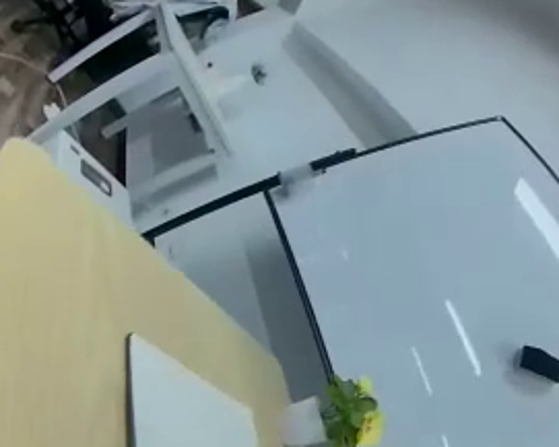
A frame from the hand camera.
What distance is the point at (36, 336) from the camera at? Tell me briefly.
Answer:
The scene depth at the point at (36, 336) is 11 cm.
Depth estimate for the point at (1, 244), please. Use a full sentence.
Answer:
The estimated depth of the point at (1, 244) from the camera is 12 cm.
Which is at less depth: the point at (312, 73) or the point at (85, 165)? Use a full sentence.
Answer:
Of the point at (312, 73) and the point at (85, 165), the shallower in depth is the point at (85, 165).
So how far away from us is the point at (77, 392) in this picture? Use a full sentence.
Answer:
The point at (77, 392) lies at roughly 12 cm from the camera.
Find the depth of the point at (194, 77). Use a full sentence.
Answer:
The point at (194, 77) has a depth from the camera of 125 cm.
